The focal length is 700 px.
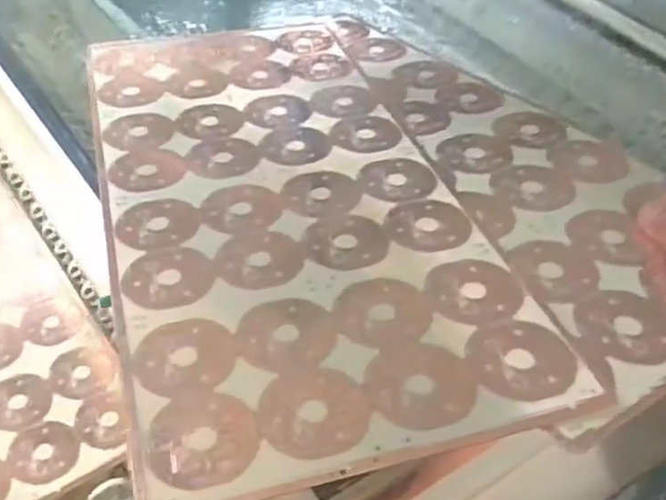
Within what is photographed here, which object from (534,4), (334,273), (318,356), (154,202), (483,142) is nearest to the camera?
(318,356)

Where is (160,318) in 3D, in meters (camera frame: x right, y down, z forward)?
(-0.103, 0.041, 0.411)

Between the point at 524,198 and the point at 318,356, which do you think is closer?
the point at 318,356

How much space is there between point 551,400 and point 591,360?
0.041 meters

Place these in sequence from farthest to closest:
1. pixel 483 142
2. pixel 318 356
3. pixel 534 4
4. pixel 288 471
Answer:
pixel 534 4, pixel 483 142, pixel 318 356, pixel 288 471

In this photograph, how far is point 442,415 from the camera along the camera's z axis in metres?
0.362

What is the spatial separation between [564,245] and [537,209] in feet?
0.125

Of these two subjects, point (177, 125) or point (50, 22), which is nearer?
point (177, 125)

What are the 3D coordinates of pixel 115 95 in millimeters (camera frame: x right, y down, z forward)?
(-191, -135, 607)

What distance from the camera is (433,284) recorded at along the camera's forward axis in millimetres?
435

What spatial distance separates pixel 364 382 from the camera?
14.95 inches

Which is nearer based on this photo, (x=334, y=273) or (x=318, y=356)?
(x=318, y=356)

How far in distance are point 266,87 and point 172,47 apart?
0.112 m

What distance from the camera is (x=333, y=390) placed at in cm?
37.4

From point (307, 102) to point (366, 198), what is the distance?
147 mm

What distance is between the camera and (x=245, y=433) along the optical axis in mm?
351

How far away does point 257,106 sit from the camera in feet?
1.984

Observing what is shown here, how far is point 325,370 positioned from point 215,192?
0.186 metres

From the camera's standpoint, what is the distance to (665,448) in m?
0.624

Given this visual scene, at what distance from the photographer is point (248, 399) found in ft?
1.200

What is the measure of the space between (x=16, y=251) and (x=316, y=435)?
0.465m

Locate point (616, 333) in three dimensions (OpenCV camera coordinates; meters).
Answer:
(0.160, 0.048, 0.409)

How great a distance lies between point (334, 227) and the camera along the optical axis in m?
0.477
